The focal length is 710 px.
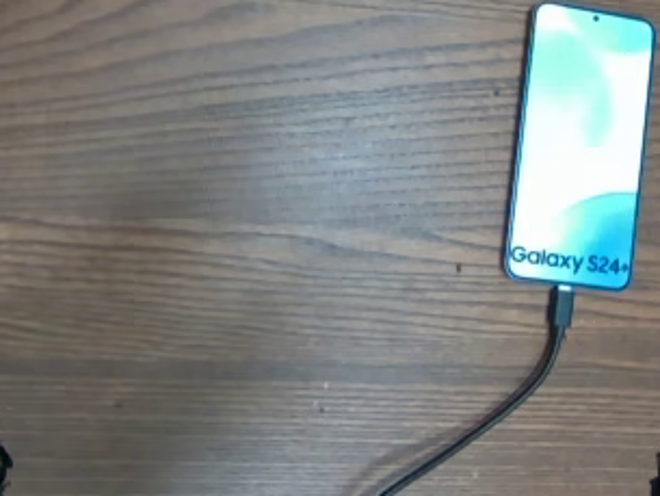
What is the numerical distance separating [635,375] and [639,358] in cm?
1.0

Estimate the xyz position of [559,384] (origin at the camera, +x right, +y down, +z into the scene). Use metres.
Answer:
(0.130, 0.077, 0.403)

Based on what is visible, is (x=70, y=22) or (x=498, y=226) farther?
(x=498, y=226)

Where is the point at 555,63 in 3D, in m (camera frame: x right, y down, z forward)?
(0.127, -0.104, 0.388)

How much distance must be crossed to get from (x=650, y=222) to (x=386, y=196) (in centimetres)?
15.9

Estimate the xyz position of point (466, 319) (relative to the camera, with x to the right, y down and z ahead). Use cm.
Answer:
(7.6, 3.9, 39.5)

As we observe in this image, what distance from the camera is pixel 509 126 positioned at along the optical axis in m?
0.394

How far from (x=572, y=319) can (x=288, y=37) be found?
22.5cm

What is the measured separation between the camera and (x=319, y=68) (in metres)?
0.379

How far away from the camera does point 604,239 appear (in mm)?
394

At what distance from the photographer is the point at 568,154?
0.391 metres

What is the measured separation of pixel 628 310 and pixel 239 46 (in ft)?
0.878

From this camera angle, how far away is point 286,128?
0.378 metres

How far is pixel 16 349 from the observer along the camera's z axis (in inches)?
14.35

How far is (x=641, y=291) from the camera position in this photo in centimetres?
40.8

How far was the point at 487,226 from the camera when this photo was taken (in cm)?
39.4

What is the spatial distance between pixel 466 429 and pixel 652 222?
0.532 feet

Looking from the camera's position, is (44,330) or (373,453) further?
(373,453)

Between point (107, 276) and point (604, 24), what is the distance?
309 millimetres

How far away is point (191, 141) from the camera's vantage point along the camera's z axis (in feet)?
1.220
